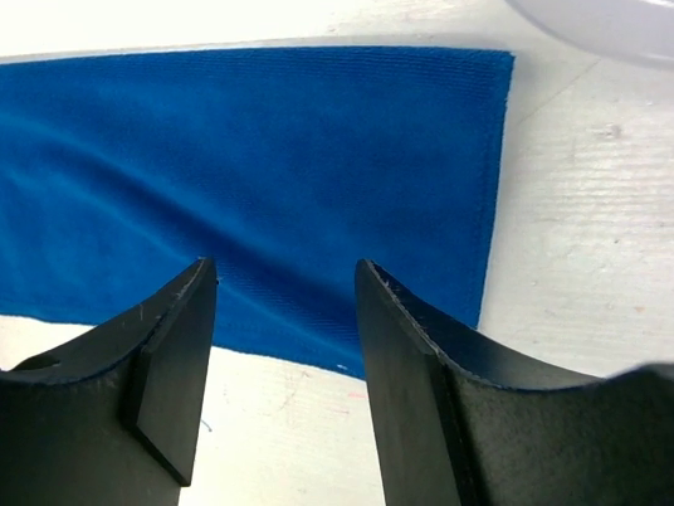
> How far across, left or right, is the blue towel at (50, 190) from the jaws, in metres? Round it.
0.12 m left
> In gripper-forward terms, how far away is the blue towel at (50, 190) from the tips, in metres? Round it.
Around 0.09 m
